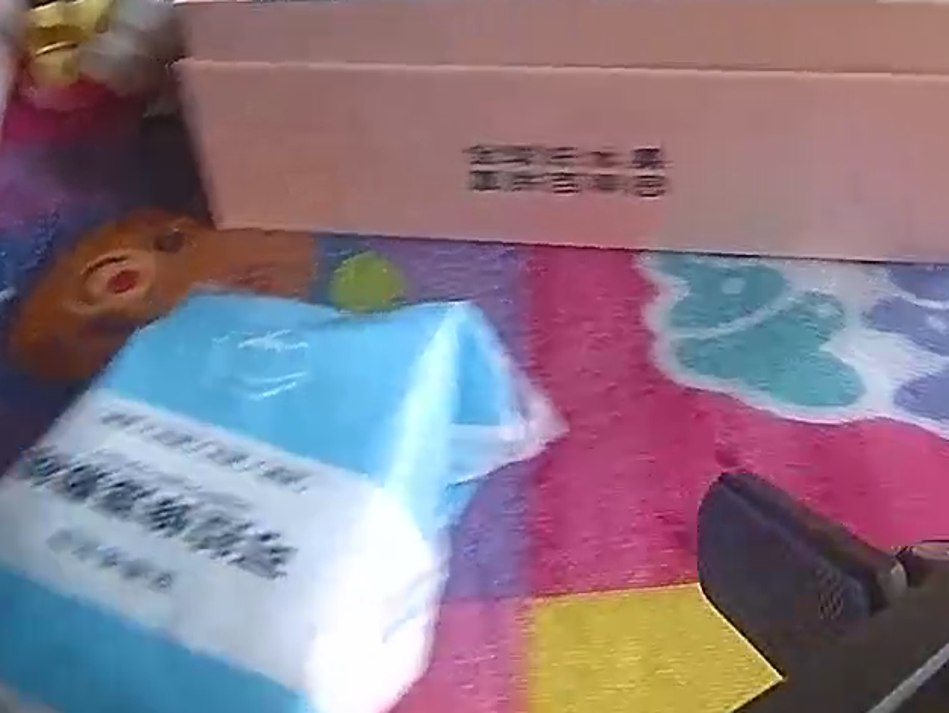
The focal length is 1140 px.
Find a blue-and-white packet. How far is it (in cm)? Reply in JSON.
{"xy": [250, 508], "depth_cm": 16.2}
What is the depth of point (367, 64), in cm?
27.2
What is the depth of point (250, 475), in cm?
16.8
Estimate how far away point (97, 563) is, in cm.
15.6
